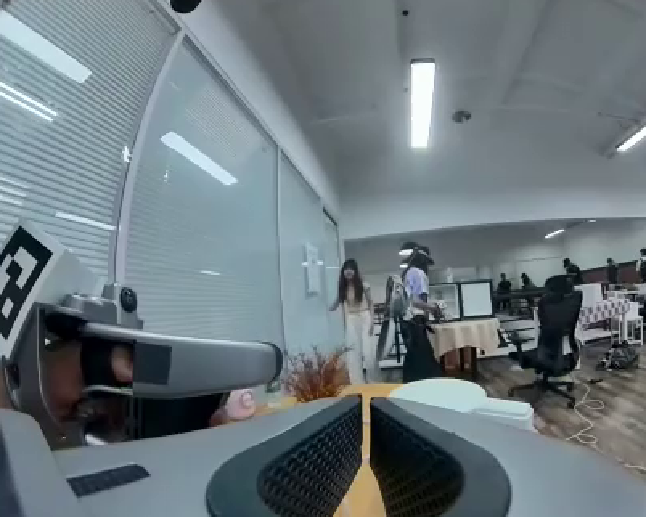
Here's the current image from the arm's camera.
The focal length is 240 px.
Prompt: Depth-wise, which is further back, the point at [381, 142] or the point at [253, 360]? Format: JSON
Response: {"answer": "point at [381, 142]"}

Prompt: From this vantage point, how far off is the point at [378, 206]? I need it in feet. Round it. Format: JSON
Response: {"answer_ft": 13}

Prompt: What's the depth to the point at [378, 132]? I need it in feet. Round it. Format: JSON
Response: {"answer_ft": 11}

